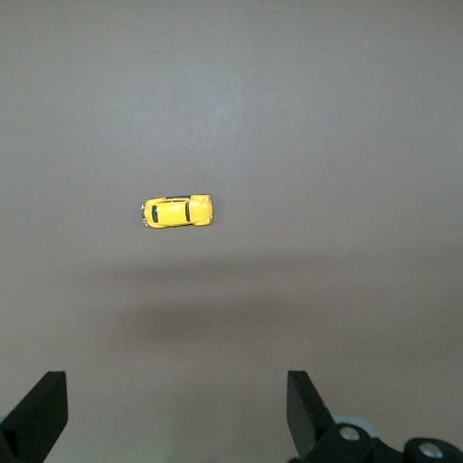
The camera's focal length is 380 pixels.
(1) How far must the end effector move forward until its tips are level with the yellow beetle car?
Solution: Around 41.1cm.
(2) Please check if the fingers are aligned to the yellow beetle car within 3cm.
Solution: No.
